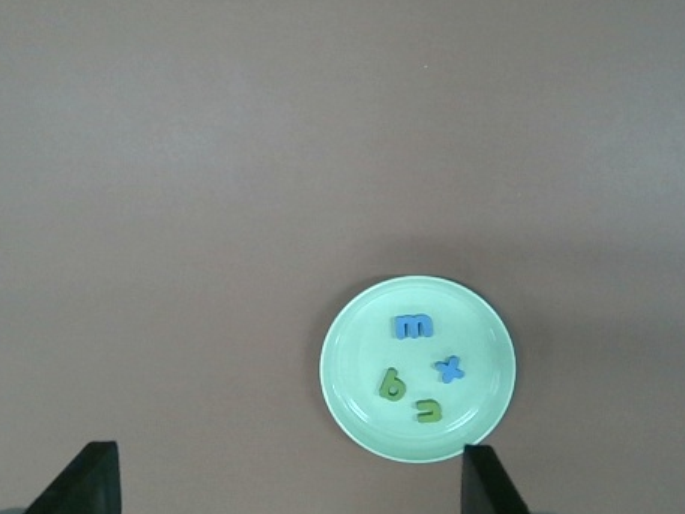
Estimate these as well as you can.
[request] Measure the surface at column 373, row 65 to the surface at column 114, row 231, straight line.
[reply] 32.3 cm
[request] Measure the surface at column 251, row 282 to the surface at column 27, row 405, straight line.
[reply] 29.6 cm
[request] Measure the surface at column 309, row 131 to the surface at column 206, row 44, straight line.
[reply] 13.7 cm
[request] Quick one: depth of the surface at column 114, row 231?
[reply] 61.5 cm
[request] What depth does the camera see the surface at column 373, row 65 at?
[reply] 58.5 cm
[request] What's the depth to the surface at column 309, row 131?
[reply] 59.5 cm
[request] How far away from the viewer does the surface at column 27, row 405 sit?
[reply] 64.3 cm
